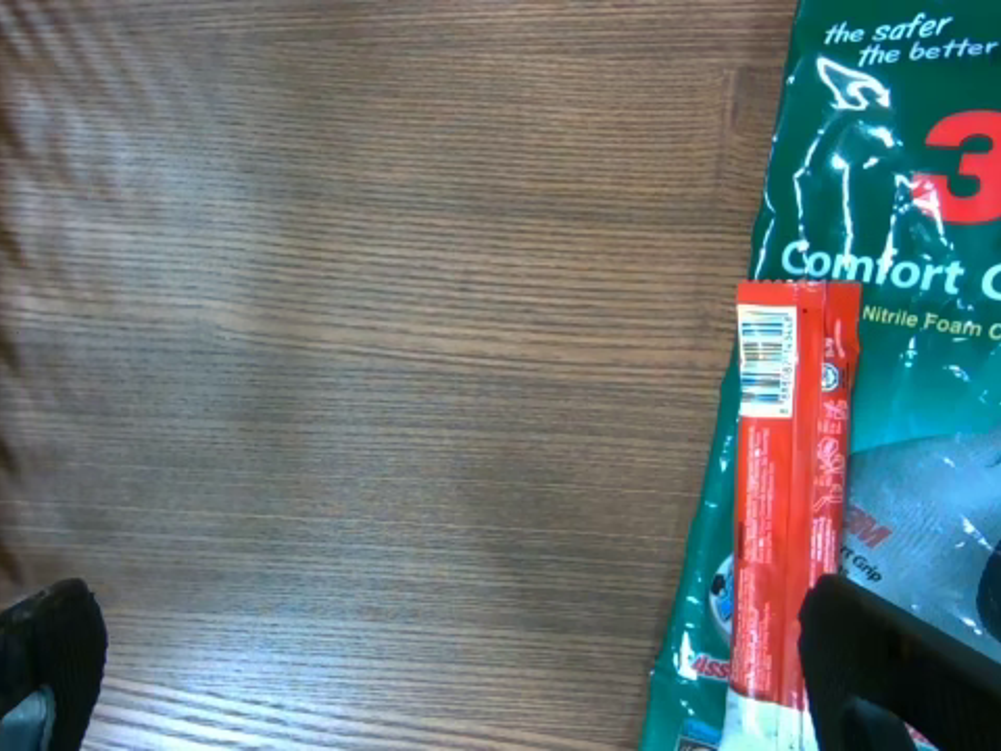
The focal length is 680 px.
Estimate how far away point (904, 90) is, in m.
0.185
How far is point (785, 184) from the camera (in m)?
0.198
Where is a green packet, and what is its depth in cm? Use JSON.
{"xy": [943, 178], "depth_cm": 18.1}
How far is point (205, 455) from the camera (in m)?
0.230
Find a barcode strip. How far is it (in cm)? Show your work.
Pixel: (768, 324)
Edges: (767, 307), (767, 416)
Size in pixels = 416 - 307 = 109 px
Physical size ≈ 3.1 cm
Depth = focal length · physical size / size in pixels = 680 · 3.1 / 109 = 19.3 cm
